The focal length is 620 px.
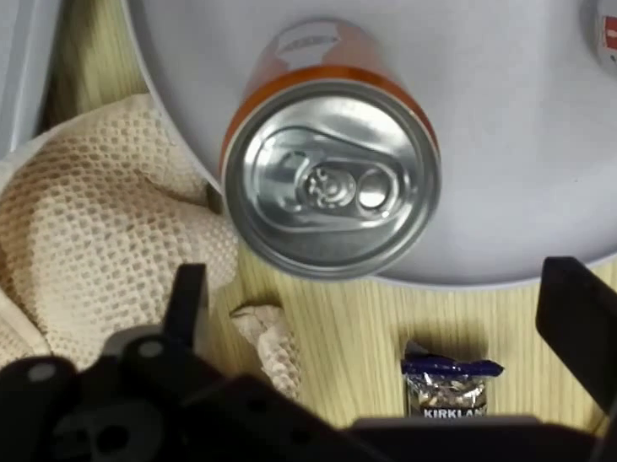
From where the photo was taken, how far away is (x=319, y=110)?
14.7 cm

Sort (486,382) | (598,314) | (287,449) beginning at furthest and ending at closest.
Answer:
(486,382) > (598,314) > (287,449)

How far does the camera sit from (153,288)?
22.9cm

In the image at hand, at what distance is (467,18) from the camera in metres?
0.24

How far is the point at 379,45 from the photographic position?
0.24 m

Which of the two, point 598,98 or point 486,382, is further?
point 486,382

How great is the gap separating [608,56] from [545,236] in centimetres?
7.8

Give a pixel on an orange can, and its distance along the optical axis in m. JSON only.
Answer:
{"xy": [332, 179], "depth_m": 0.154}

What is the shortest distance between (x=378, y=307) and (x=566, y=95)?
4.73 inches

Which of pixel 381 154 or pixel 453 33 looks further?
pixel 453 33

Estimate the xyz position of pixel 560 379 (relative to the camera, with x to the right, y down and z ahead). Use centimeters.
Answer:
(12.1, 7.2, 31.2)

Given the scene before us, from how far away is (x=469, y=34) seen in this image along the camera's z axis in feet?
0.79

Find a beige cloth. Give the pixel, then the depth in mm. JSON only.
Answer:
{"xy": [100, 240], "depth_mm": 228}

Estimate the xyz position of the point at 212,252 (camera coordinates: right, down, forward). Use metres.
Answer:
(-0.038, 0.008, 0.238)

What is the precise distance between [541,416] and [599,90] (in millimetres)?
164

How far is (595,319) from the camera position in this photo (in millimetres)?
137

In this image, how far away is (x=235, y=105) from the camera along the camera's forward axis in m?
0.25

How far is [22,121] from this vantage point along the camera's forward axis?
0.23m

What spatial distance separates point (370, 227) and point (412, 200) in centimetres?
1.2

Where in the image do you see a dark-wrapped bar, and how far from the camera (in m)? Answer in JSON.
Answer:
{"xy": [446, 392], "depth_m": 0.294}
